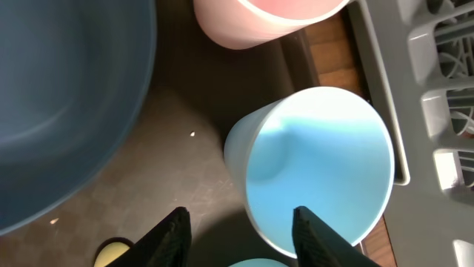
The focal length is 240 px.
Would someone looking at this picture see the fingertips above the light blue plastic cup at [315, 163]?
no
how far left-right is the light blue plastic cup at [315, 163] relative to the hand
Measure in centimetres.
right: 4.9 cm
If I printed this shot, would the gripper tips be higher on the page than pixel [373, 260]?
yes
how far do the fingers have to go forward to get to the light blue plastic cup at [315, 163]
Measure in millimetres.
57 mm
